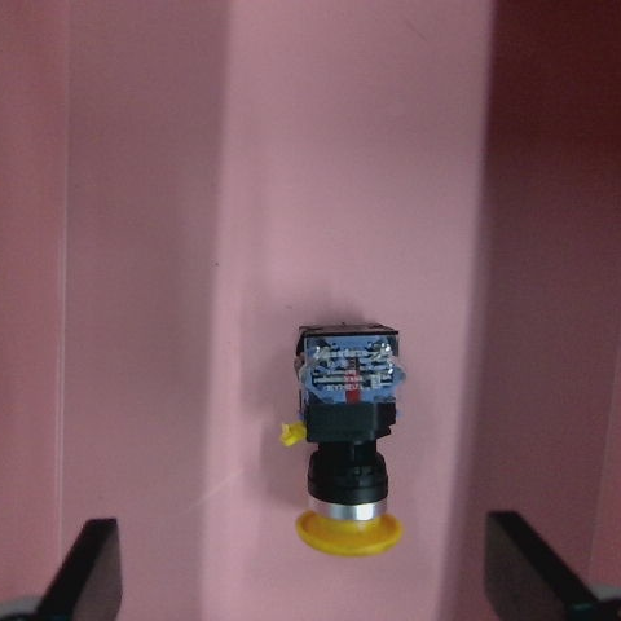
left or right of the jaws: the yellow cap @ 344,537
Answer:
right
How far off is the yellow cap @ 344,537 from whoever took this picture? No need to be exact.
Answer:
21 cm
